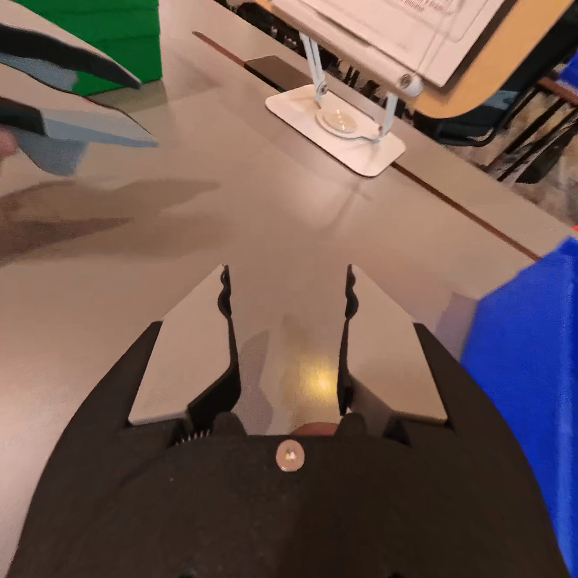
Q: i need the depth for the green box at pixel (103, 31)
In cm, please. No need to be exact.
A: 28 centimetres.
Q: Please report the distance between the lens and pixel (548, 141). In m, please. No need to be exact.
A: 1.21 metres.
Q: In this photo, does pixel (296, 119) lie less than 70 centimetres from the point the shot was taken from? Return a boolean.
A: True
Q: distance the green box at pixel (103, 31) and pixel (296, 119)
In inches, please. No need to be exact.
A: 10 inches.
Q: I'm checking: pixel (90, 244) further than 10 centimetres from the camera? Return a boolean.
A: True
